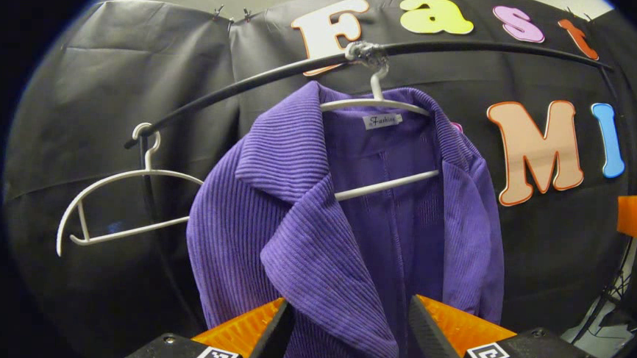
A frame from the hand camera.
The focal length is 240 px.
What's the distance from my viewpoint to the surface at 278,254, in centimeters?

Roughly 12.6 centimetres.

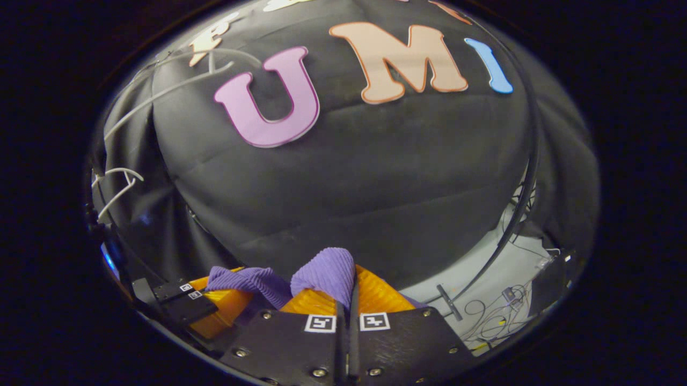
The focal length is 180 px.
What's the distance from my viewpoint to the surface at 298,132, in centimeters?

Roughly 40.0 centimetres.

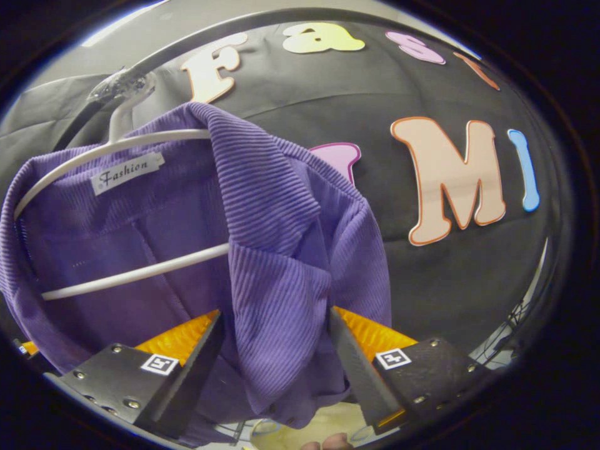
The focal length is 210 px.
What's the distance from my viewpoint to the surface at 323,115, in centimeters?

Roughly 43.3 centimetres.

